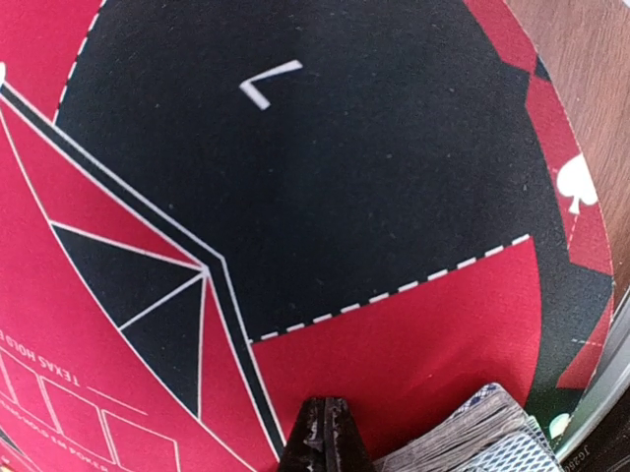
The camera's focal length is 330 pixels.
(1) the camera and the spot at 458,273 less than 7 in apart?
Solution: Yes
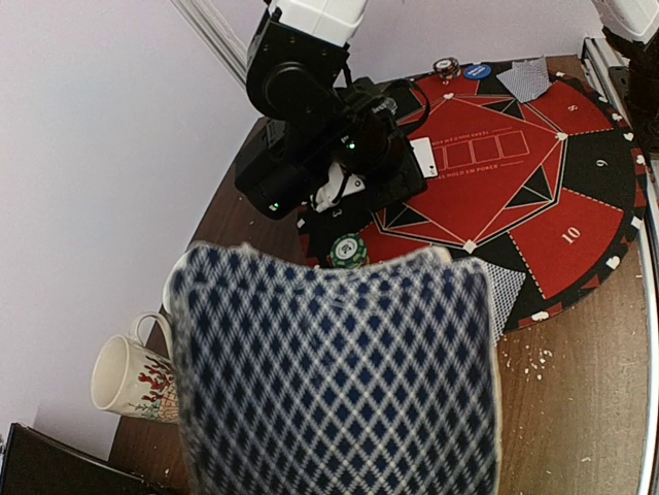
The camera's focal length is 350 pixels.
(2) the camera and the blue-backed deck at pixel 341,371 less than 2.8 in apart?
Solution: Yes
